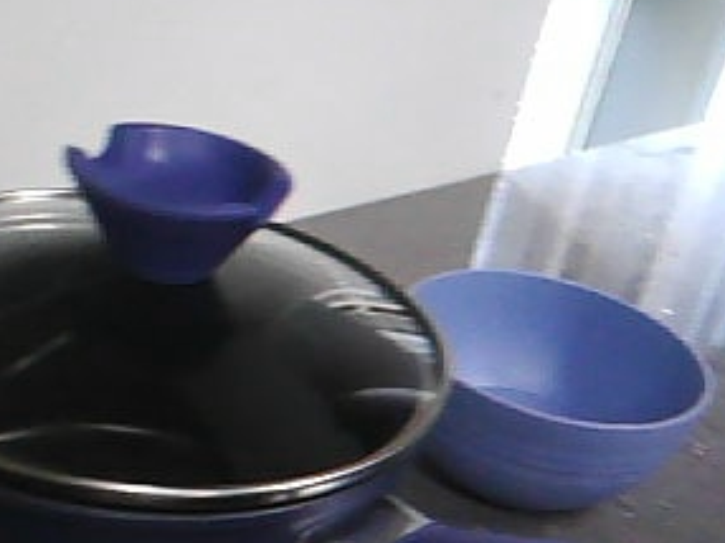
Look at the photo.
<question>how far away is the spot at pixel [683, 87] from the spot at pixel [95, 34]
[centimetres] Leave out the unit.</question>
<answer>129.9</answer>
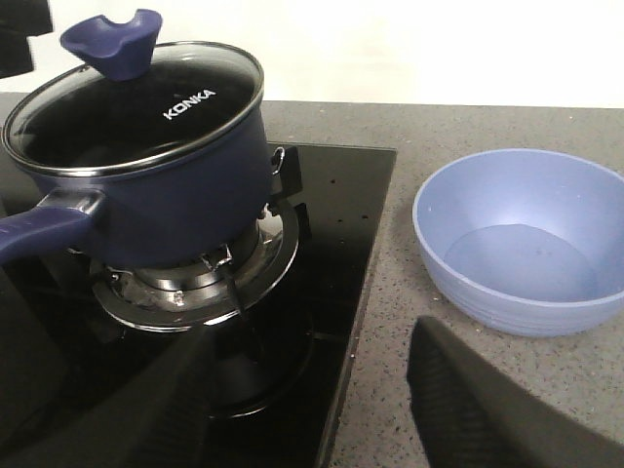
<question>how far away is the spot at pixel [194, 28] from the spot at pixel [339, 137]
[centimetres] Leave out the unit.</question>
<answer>22.5</answer>
